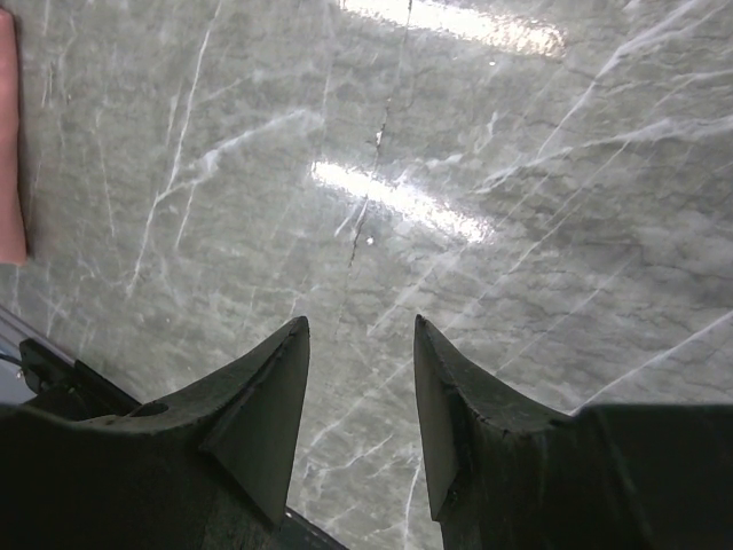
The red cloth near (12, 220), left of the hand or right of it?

left

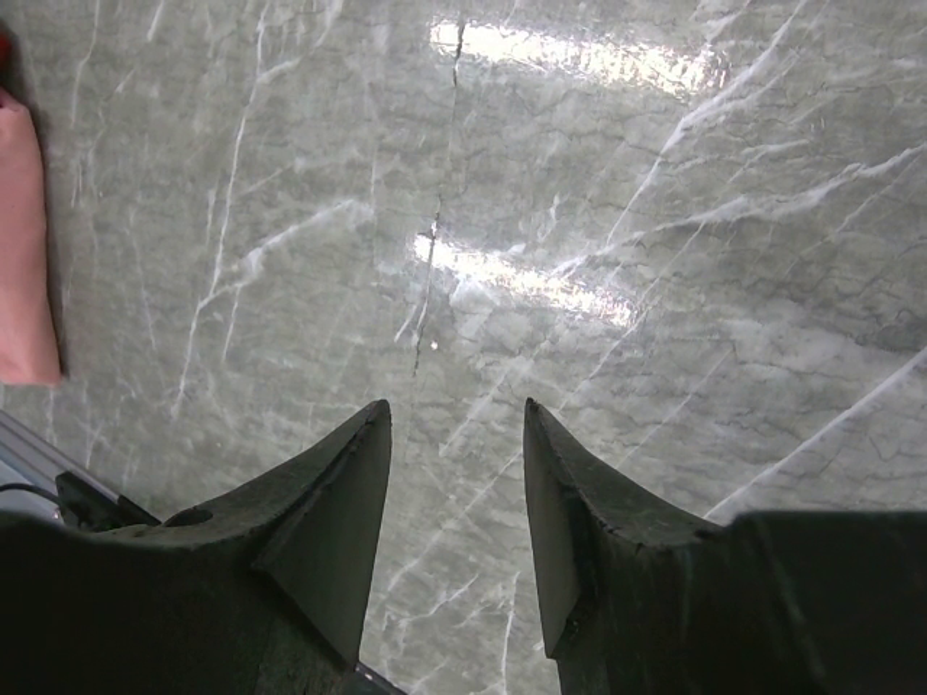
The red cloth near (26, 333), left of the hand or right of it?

left

